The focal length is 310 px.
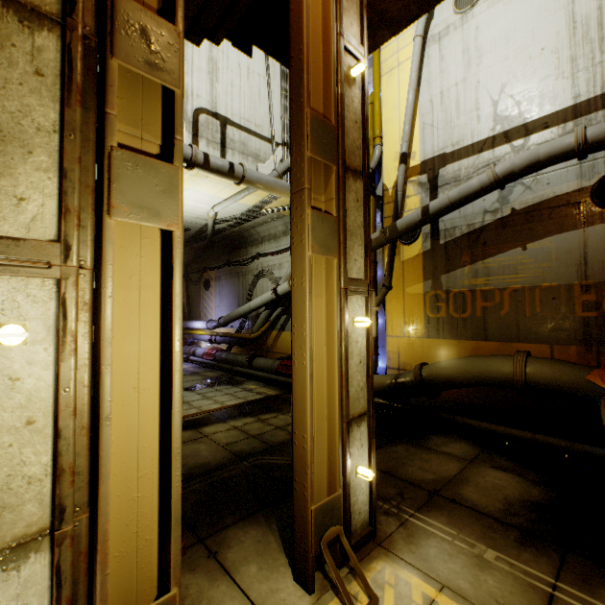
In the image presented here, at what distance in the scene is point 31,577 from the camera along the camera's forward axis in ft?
5.51

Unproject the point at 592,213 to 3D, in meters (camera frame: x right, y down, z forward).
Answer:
(6.32, -1.94, 6.74)

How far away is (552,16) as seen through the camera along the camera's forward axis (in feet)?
24.0

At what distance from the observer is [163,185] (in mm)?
2146

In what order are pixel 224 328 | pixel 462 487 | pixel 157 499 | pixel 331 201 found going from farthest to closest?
pixel 224 328 → pixel 462 487 → pixel 331 201 → pixel 157 499

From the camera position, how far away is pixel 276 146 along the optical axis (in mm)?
10423

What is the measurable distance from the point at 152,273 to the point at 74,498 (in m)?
1.46

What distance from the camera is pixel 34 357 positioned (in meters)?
1.72

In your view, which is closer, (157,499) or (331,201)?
(157,499)

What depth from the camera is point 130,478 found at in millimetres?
2103

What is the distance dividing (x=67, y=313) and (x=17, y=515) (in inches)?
43.6

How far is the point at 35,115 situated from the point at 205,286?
1928cm

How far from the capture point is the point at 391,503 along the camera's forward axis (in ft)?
14.4

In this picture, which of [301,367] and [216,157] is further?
[216,157]

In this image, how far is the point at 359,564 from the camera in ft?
10.9

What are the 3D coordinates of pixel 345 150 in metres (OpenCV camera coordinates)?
(0.50, -1.79, 3.61)

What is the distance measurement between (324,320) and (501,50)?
9579 millimetres

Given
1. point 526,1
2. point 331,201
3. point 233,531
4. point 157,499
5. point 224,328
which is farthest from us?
point 224,328

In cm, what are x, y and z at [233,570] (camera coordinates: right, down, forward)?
(-73, 284, 325)

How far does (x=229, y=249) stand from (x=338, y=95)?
15.4 metres

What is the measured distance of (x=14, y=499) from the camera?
1.65 meters

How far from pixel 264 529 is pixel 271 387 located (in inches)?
302
